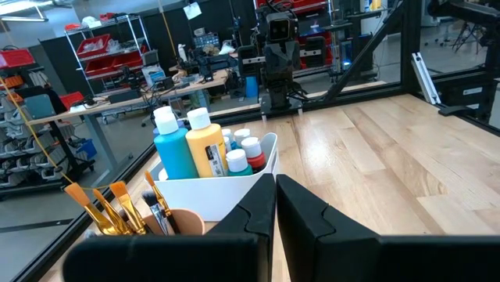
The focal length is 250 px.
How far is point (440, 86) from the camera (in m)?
0.688
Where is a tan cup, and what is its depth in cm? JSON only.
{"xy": [190, 222], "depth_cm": 20.8}
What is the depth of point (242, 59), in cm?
54.8
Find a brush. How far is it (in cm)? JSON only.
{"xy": [73, 189], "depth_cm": 17.8}
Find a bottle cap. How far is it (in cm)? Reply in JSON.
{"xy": [198, 117], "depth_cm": 33.0}
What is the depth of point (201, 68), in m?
2.129
